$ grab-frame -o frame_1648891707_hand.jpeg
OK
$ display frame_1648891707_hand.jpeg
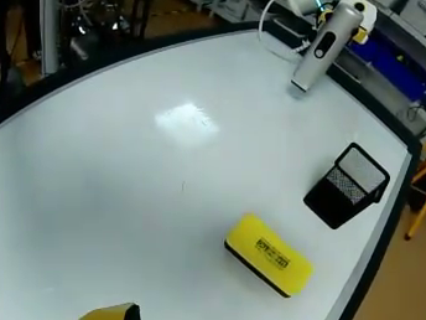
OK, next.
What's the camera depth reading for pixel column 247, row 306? roughly 10.5 in
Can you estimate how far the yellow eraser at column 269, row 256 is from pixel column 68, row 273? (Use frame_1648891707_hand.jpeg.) roughly 9.6 in
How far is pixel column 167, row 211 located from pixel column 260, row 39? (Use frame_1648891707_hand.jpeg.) roughly 22.8 in
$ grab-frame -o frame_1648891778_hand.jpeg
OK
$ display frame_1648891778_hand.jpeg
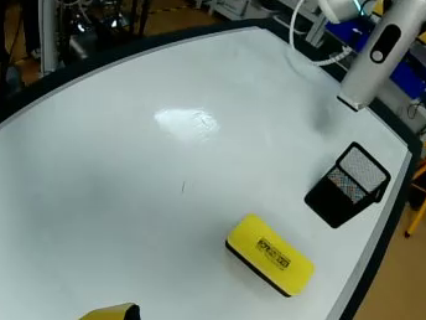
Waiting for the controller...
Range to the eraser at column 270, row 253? roughly 11.3 in
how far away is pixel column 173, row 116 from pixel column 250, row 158 roughly 5.8 in
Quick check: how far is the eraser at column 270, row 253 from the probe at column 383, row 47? roughly 11.2 in
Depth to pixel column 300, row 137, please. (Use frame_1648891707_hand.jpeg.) roughly 18.4 in
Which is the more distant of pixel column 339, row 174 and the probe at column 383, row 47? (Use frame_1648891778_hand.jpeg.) pixel column 339, row 174
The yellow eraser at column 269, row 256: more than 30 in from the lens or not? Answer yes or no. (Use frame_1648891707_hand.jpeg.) no
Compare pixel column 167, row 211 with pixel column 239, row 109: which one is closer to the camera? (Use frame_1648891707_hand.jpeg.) pixel column 167, row 211
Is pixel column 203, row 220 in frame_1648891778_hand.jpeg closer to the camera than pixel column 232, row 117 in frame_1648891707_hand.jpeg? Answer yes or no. yes
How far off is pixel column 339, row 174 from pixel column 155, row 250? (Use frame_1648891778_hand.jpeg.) roughly 9.8 in
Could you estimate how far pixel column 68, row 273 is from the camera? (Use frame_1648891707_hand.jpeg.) roughly 9.9 in
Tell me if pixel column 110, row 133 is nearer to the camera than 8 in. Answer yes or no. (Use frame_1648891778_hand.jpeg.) no
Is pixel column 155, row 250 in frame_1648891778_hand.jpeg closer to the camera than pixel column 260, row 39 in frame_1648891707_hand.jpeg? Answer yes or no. yes
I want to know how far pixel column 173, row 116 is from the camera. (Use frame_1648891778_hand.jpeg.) roughly 16.9 in
